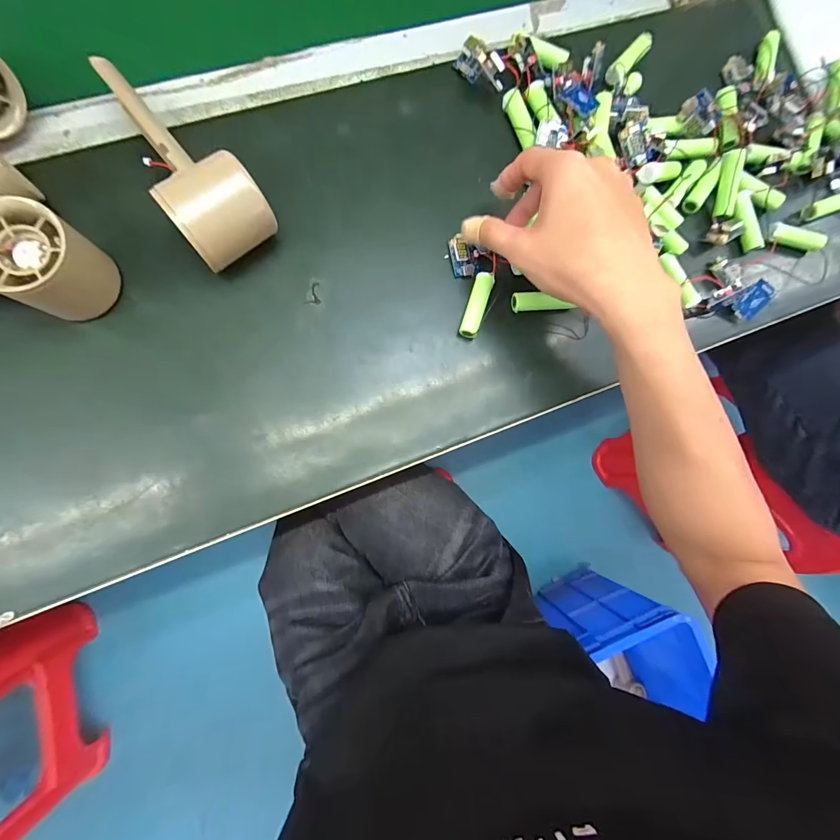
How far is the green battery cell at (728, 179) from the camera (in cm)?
32.6
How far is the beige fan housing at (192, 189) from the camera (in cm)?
26.7
